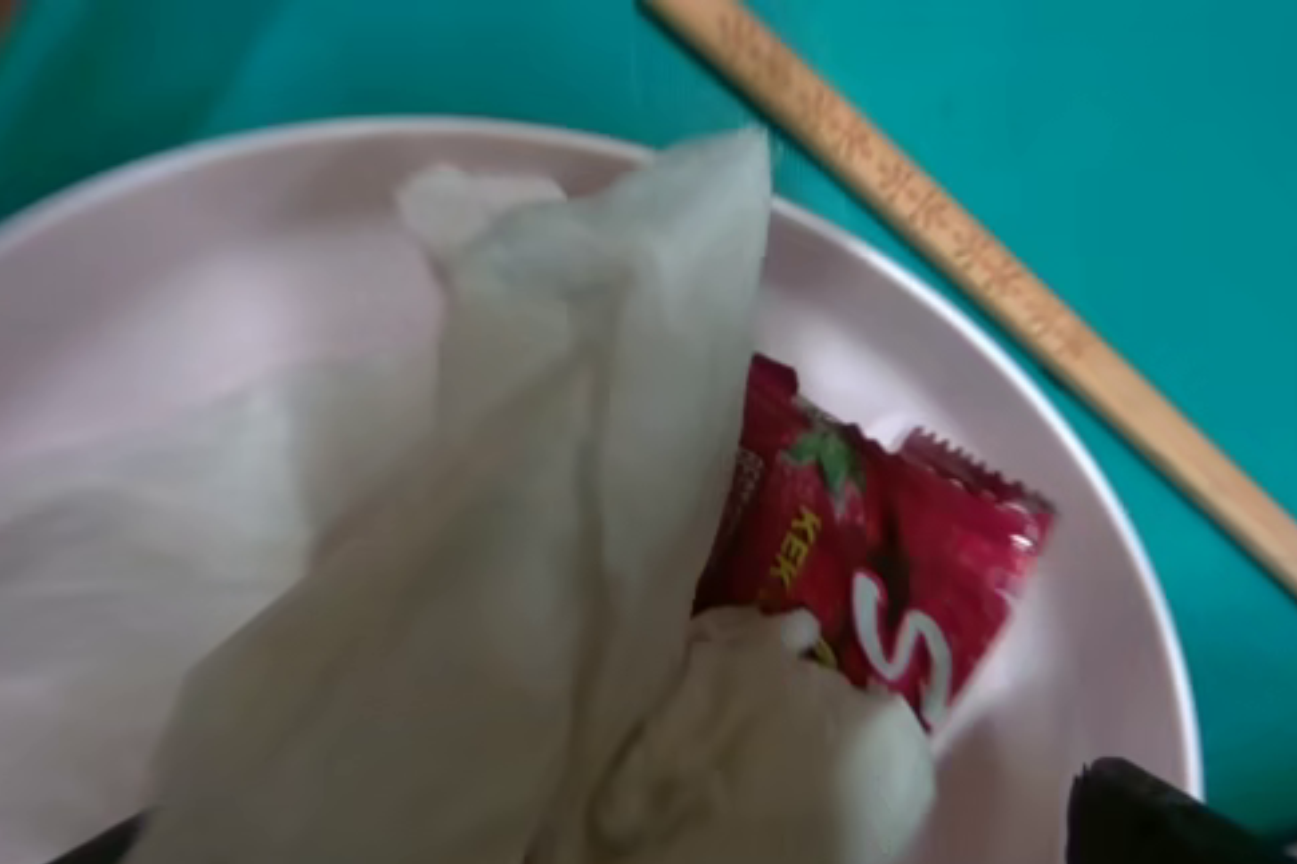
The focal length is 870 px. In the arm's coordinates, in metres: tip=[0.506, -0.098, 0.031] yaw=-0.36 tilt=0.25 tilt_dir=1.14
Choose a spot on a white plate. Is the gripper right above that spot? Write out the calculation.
White plate: at (204, 268)
Where the gripper would land: (689, 792)
Error right in the image: about -0.054 m
Error up in the image: about 0.056 m
Image right, in the arm's axes = (cos(yaw), sin(yaw)) = (cos(-0.36), sin(-0.36)) = (0.936, -0.352)
Image up, in the arm's axes = (-sin(yaw), cos(yaw)) = (0.352, 0.936)
Move = error right * image right + error up * image up = -0.054 * (0.936, -0.352) + 0.056 * (0.352, 0.936) = (-0.031, 0.071) m
Goal = tip + move = (0.506, -0.098) + (-0.031, 0.071) = (0.475, -0.027) m
Distance to move = sqrt((-0.031)^2 + 0.071^2) = 0.077 m
Lined up (within 0.02 m)? 0.077 >= 0.02, so no
